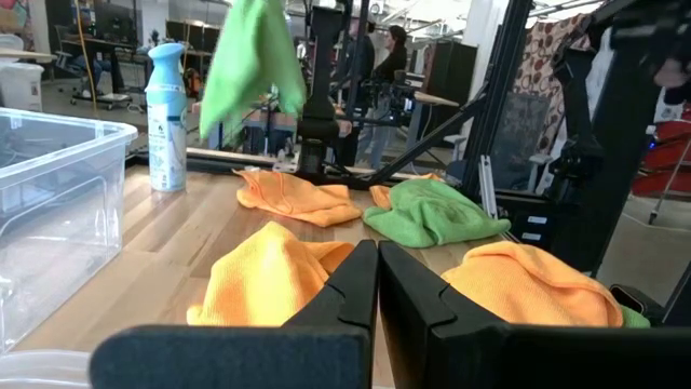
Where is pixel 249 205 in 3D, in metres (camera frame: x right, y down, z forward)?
(-0.167, 0.014, 0.597)

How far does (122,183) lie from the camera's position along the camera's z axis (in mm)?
396

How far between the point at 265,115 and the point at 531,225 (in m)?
1.329

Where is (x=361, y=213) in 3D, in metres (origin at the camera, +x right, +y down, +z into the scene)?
(0.024, 0.028, 0.631)

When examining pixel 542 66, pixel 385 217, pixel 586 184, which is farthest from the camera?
pixel 542 66

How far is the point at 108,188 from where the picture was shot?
370 mm

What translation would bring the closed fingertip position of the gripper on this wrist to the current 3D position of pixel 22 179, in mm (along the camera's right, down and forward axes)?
(-233, -31, 127)

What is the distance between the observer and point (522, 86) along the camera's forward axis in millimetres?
3292

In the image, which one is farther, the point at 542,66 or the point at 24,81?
the point at 24,81

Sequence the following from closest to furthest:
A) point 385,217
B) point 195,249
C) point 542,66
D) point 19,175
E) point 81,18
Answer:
point 19,175 < point 195,249 < point 385,217 < point 542,66 < point 81,18

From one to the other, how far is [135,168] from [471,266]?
0.656m

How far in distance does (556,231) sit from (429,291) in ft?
2.986

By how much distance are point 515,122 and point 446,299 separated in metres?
3.109

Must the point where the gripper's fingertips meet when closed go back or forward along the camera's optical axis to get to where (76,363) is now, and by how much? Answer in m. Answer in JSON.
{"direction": "forward", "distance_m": 0.162}

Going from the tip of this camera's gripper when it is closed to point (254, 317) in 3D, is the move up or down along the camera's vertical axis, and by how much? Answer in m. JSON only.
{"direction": "down", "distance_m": 0.085}

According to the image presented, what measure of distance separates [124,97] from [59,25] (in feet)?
3.335

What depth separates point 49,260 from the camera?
0.984ft

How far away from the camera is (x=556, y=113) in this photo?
2.712m

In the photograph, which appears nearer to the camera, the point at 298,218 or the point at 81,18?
the point at 298,218

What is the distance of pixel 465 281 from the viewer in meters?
0.370

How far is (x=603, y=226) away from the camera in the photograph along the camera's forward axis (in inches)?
84.13

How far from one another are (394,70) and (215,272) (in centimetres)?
306.8

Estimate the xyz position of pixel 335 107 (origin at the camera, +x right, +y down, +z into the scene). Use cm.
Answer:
(-2.7, -18.9, 73.3)

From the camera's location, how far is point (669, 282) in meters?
2.392

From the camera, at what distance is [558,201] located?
2.694ft

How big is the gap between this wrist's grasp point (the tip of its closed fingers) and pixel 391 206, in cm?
55.0

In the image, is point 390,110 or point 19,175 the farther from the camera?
point 390,110
